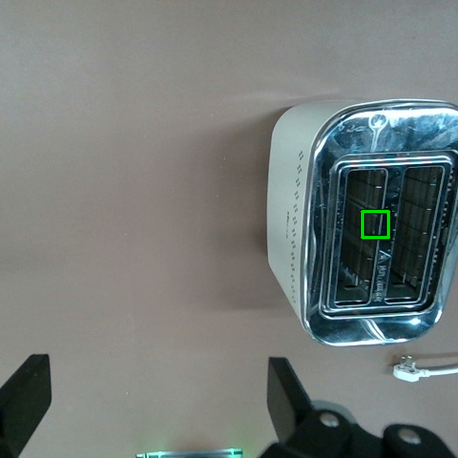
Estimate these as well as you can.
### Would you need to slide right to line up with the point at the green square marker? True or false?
true

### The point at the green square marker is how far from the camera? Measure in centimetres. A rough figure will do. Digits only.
35

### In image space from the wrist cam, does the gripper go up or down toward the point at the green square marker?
up

